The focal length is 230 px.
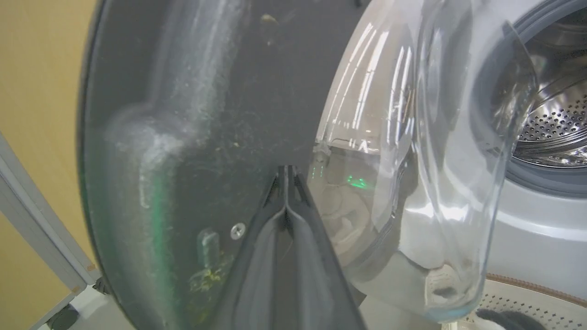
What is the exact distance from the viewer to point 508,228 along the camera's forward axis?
43.0 centimetres

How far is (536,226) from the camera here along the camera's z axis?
0.401 m

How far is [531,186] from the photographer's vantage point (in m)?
0.391

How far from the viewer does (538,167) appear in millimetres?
384

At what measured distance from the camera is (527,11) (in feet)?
0.950

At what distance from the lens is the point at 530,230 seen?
41.0cm

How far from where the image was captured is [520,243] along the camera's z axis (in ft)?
1.409

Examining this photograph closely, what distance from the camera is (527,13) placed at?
0.949 feet
